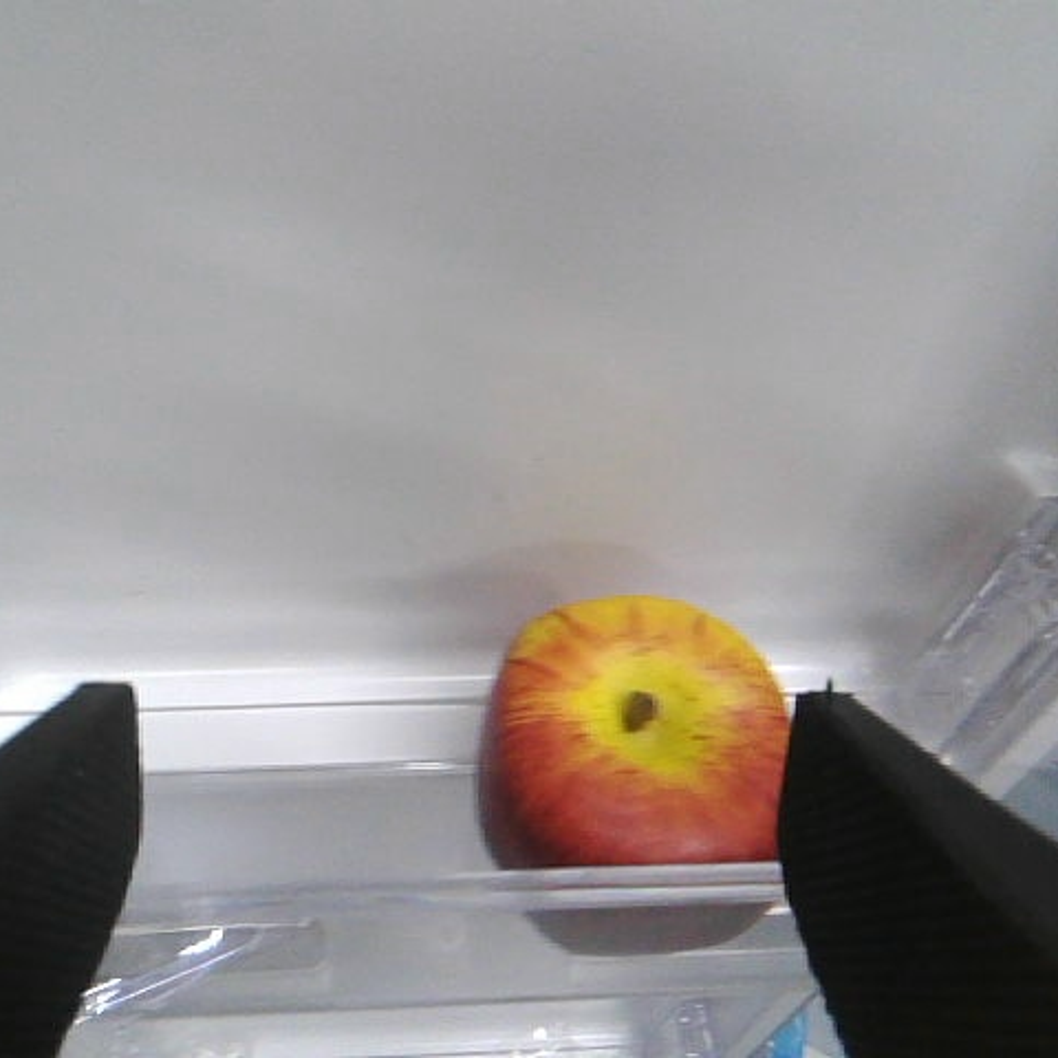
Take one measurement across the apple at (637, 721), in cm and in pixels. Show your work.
Actual size ≈ 5.8 cm
Endpoints: (634, 595), (642, 862)
Size in the image = √((642 - 634)² + (862 - 595)²) = 267 px
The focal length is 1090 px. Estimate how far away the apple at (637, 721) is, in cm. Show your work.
Depth = focal length × actual size / size in the image = 1090 × 5.8 / 267 = 23.7 cm
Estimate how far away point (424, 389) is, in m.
0.217
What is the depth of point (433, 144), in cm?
17.7
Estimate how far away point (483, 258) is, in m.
0.194
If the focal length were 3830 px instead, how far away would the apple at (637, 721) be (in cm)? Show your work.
Depth = focal length × actual size / size in the image = 3830 × 5.8 / 267 = 83.2 cm
